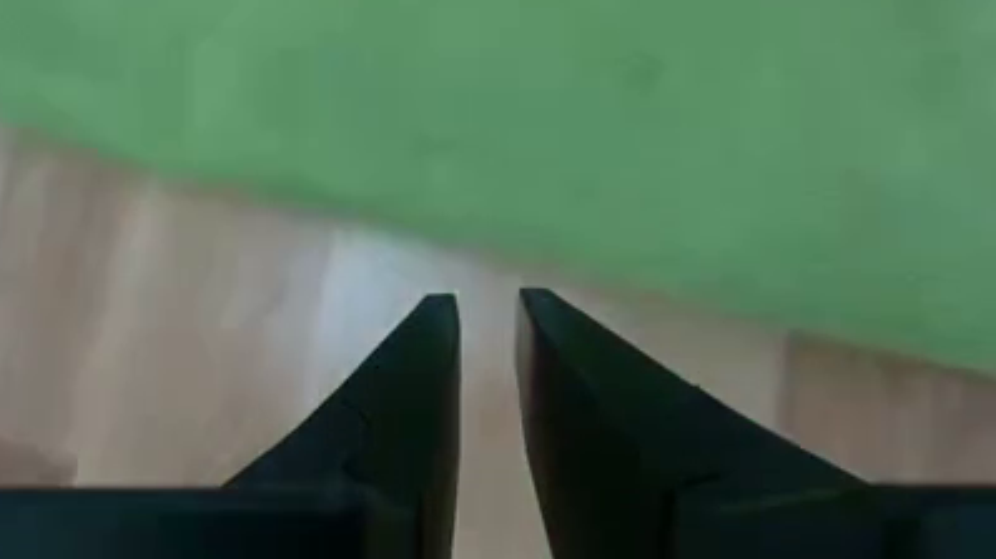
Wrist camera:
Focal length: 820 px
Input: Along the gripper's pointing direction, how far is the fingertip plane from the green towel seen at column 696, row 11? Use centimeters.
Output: Around 7.5 centimeters to go.
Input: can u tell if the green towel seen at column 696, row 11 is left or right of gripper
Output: My answer: right.
